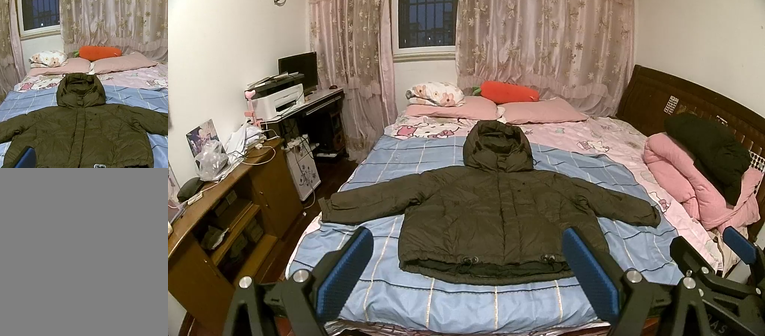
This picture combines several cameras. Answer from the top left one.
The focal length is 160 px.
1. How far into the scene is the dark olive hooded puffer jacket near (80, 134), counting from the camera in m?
0.71m.
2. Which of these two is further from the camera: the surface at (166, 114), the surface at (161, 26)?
The surface at (161, 26).
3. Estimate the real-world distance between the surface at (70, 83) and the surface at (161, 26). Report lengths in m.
1.46m.
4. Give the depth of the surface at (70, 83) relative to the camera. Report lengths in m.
1.09m.
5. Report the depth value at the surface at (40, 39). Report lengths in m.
1.95m.
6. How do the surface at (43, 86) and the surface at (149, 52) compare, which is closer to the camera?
The surface at (43, 86).
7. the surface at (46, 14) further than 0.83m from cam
Yes.
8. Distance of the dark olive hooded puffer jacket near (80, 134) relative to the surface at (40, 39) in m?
1.58m.
